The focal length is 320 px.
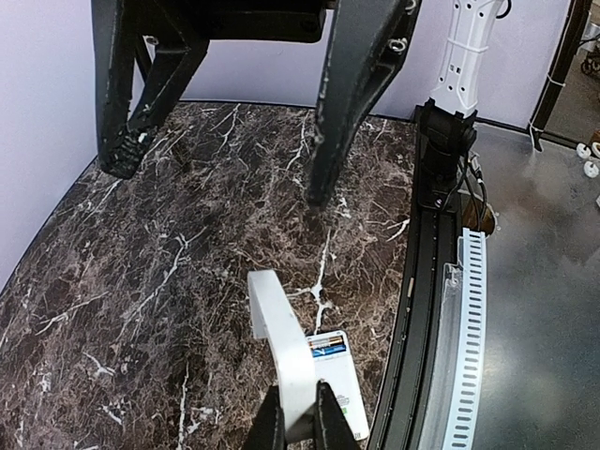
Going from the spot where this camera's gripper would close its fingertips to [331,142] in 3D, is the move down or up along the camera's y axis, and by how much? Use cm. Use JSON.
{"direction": "up", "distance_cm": 7.3}

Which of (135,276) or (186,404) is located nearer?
(186,404)

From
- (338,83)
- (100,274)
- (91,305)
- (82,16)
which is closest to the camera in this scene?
(338,83)

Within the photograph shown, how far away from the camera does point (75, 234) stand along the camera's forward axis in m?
0.529

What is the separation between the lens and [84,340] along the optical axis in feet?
1.312

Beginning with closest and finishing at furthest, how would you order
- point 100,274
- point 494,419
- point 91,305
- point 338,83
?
point 338,83
point 494,419
point 91,305
point 100,274

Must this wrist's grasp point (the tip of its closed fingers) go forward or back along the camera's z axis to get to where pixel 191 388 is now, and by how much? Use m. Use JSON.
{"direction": "forward", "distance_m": 0.264}

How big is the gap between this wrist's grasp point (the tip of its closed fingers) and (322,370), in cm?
27.8

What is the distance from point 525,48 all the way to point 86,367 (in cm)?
96.7

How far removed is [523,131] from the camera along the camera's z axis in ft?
1.944

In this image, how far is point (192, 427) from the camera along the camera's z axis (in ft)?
1.071

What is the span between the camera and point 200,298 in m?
0.433

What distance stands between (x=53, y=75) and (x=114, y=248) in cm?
43.8

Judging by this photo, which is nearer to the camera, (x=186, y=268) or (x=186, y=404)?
(x=186, y=404)

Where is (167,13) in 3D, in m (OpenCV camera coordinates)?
(-0.045, -0.077, 0.093)

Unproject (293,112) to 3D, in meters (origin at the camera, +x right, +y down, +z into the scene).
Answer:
(0.004, -0.252, 0.680)

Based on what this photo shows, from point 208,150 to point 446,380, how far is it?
22.72 inches

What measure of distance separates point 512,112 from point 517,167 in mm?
161

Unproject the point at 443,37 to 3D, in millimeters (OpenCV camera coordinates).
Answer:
(304, -378, 517)

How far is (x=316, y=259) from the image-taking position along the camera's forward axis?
0.455 meters

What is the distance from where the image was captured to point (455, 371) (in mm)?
334

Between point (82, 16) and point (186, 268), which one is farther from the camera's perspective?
point (82, 16)

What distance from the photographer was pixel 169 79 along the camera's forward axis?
0.356ft

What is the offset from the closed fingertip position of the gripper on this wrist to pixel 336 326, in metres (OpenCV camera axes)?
(0.053, 0.073, 0.300)

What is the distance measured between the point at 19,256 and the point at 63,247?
157 millimetres

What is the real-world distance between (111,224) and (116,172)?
1.717 feet

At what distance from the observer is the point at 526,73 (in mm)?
502
